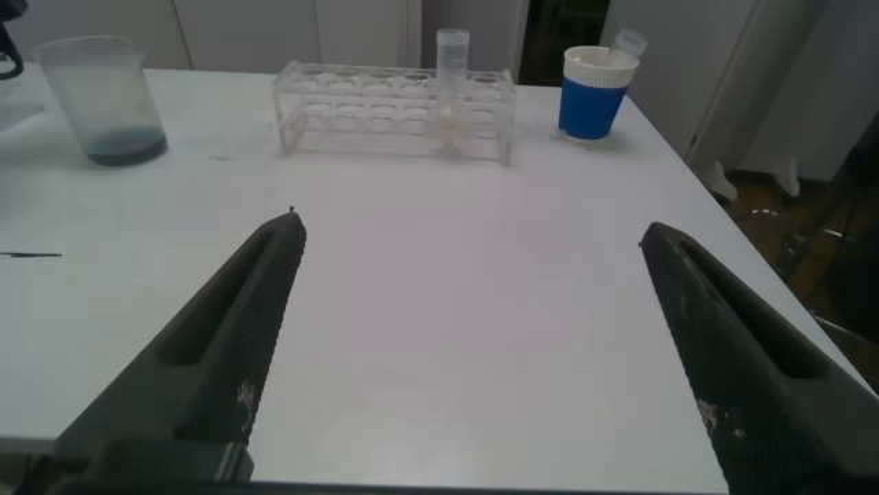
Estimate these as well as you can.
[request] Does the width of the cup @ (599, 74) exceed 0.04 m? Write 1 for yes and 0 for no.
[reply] 1
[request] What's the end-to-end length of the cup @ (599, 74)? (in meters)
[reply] Approx. 0.104 m.
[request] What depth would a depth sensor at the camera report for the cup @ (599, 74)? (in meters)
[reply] Approx. 0.454 m.
